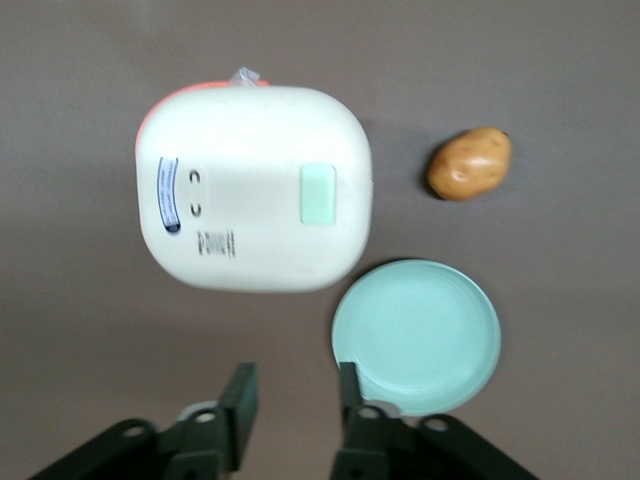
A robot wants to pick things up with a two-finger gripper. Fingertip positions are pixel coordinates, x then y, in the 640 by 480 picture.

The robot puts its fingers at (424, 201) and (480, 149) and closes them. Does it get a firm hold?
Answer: No

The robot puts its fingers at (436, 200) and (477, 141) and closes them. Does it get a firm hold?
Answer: No

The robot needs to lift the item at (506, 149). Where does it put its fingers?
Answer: [[450, 131], [483, 201]]

